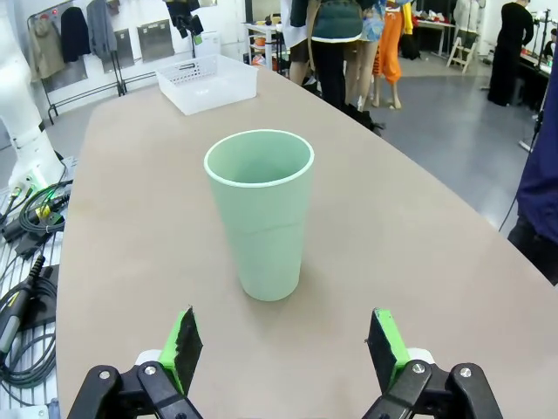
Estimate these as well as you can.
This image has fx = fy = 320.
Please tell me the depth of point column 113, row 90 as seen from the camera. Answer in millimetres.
3319 millimetres.
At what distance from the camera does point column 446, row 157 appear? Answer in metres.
2.133 metres.
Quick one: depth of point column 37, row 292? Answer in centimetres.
47.0 centimetres.
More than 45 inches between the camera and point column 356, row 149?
No.
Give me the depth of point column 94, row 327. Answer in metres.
0.301 metres.
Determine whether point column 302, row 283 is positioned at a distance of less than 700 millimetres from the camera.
Yes.
